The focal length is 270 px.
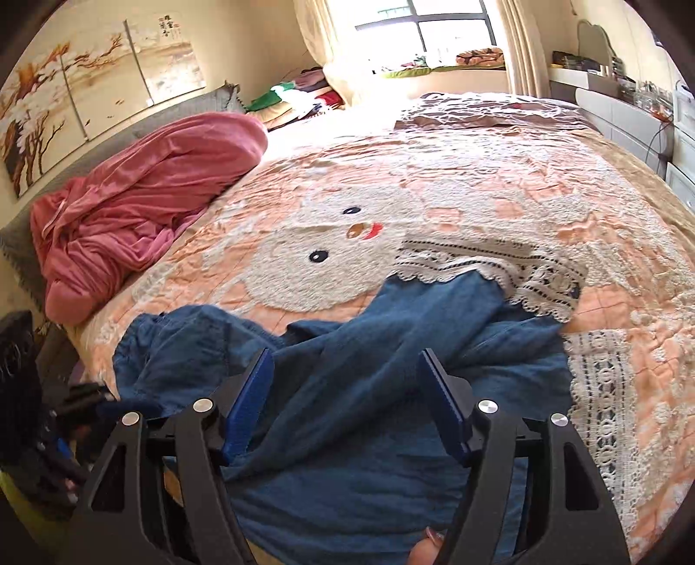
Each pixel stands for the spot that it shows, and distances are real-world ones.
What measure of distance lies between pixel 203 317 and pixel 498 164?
0.53m

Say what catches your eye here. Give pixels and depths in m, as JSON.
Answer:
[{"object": "bed", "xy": [478, 196], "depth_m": 0.339}, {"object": "rumpled jeans", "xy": [369, 348], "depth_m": 0.185}]

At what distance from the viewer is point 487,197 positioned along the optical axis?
12.95 inches

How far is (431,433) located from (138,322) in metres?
0.33

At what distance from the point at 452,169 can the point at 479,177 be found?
0.07m

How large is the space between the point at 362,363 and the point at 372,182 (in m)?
0.39

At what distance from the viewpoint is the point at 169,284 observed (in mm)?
436

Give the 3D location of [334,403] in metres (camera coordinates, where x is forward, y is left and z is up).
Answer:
(0.166, 0.007, -0.079)

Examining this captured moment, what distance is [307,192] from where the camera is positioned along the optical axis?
1.779 ft

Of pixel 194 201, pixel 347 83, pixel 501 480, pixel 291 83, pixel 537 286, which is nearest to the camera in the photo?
pixel 501 480

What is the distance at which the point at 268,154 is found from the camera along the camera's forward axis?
3.385 feet

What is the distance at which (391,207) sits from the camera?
376 mm

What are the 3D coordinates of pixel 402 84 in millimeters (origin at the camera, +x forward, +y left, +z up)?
(2125, -594, 2063)

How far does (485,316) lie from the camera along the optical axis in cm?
18.2

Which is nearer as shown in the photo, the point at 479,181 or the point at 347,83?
the point at 479,181

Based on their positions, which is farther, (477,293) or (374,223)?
(374,223)

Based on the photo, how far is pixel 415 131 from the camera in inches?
26.92

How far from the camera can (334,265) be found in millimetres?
314
